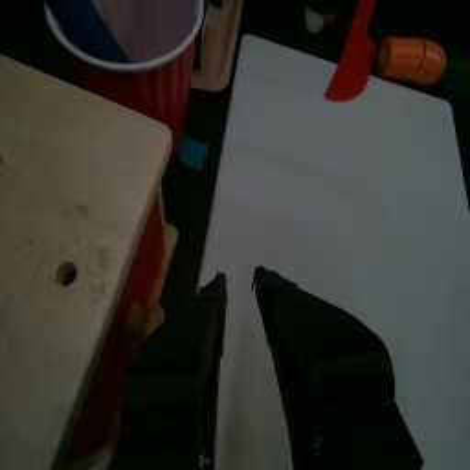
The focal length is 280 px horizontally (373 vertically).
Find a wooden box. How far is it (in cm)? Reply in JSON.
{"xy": [65, 221], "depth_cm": 12.6}
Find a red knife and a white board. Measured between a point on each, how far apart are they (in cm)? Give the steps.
Red knife: at (355, 55), depth ≈ 34.5 cm
White board: at (340, 221), depth ≈ 26.7 cm
Offset across the image ≈ 16.4 cm
Depth offset = 34.5 − 26.7 = 7.8 cm
Straight-line distance = √(offset across the image² + depth offset²) = √(16.4² + 7.8²) = 18.2 cm
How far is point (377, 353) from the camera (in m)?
0.072
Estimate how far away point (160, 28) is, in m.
0.231
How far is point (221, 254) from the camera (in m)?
0.241
